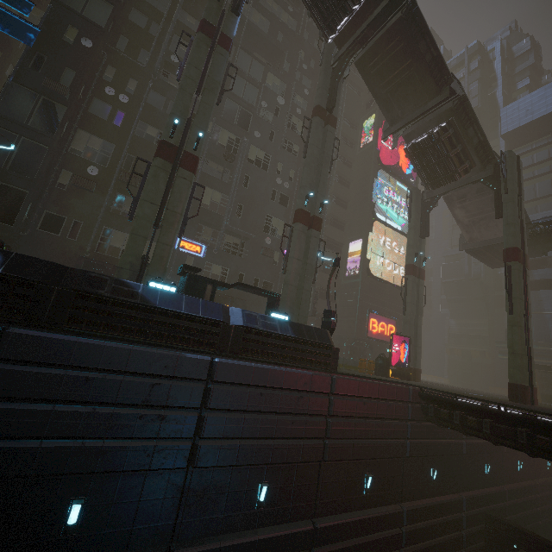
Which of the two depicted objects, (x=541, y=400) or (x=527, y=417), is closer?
(x=527, y=417)

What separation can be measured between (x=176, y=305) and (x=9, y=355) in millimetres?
4688

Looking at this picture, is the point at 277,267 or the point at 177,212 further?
the point at 277,267

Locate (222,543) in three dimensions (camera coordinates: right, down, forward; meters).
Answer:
(-1.85, 9.32, 9.60)

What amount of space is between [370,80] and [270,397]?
969 inches

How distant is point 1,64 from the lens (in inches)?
955

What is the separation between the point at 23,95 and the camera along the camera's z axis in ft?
53.4

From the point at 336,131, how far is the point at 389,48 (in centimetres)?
972

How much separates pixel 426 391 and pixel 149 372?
14.9m

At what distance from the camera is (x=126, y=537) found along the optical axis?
8.35 meters

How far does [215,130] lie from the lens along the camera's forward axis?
955 inches

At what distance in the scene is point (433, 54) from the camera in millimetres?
19016

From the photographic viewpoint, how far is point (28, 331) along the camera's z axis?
7.70m

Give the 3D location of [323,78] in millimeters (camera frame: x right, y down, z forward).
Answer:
(3758, -15754, 22062)

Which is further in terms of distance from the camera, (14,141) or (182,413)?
(14,141)

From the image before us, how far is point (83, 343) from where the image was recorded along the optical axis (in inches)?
325

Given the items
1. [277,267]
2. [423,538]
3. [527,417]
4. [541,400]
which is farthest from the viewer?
[541,400]

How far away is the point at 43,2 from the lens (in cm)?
2636

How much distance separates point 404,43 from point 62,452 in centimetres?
2853

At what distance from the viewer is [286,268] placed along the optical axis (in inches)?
715

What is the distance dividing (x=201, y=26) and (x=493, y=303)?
54308mm

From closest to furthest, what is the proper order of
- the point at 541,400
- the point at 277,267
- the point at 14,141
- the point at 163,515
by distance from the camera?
the point at 163,515 < the point at 14,141 < the point at 277,267 < the point at 541,400

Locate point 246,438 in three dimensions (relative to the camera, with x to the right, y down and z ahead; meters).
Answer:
(-1.14, 6.20, 10.53)
